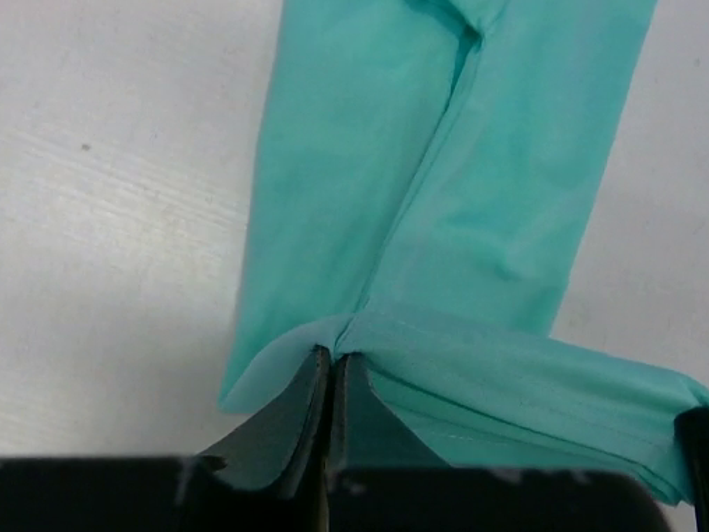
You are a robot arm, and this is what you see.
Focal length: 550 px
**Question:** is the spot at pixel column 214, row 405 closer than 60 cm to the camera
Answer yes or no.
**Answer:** Yes.

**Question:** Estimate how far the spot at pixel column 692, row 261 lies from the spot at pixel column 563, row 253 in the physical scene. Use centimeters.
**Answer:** Approximately 10.5 cm.

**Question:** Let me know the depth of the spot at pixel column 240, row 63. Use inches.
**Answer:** Approximately 11.2 in.

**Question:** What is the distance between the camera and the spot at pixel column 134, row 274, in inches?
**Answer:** Approximately 10.4 in.

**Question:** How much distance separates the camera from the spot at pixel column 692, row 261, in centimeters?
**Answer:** Approximately 36.5 cm.

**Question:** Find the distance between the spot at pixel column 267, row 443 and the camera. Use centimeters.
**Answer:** Approximately 8.2 cm.

